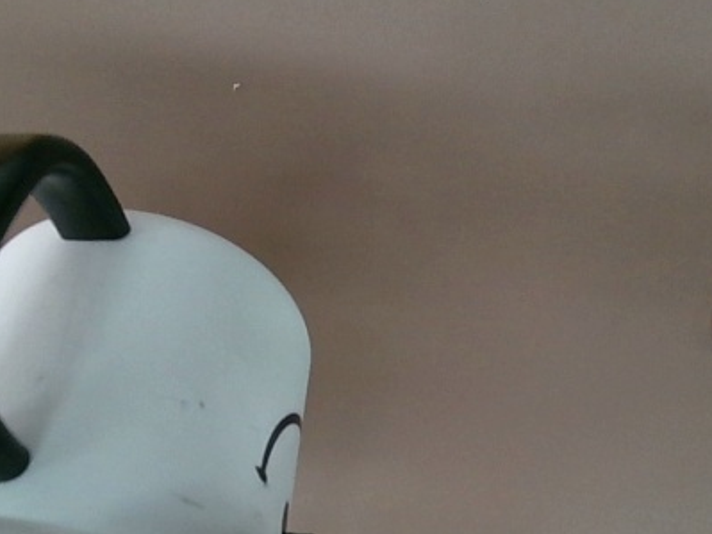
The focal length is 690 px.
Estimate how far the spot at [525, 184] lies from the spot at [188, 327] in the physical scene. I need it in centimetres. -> ~34.6 centimetres
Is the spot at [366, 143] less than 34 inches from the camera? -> yes
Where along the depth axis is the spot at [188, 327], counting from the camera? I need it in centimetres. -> ~13.8 centimetres
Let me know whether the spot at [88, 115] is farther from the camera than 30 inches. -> no
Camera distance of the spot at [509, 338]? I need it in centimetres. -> ~49.6 centimetres
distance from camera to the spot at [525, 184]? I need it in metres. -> ~0.448 metres
